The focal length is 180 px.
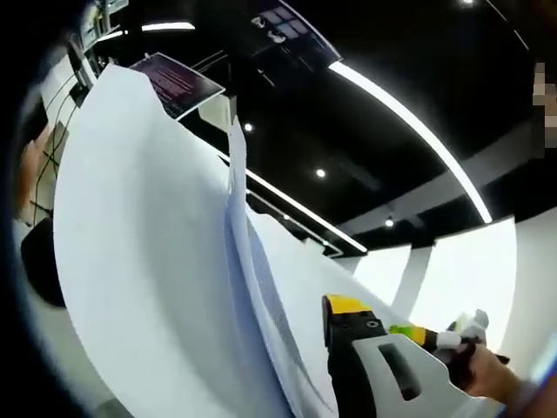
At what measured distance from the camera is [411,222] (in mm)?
2967

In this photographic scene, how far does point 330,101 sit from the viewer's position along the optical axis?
205.7cm

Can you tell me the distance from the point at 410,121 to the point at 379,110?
0.646 m

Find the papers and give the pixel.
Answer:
(147, 261)

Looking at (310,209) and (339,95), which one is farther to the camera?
(310,209)

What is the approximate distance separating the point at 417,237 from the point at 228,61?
468.8 cm

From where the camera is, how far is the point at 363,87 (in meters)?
1.305

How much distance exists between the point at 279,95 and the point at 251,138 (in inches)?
53.06

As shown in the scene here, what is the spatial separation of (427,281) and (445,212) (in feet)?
4.004

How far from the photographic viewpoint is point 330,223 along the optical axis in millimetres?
4665

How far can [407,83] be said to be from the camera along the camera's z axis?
127.7 centimetres

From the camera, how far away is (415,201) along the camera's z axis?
252.9 centimetres

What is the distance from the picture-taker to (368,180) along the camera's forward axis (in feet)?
9.311

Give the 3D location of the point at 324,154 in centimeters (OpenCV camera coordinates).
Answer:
(46.4, -90.5, 291.8)

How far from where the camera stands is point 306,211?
452.4 cm

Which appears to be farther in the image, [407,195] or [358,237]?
[358,237]

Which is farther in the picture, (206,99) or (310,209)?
(310,209)

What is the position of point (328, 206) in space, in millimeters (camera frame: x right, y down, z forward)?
(738, -63, 4134)
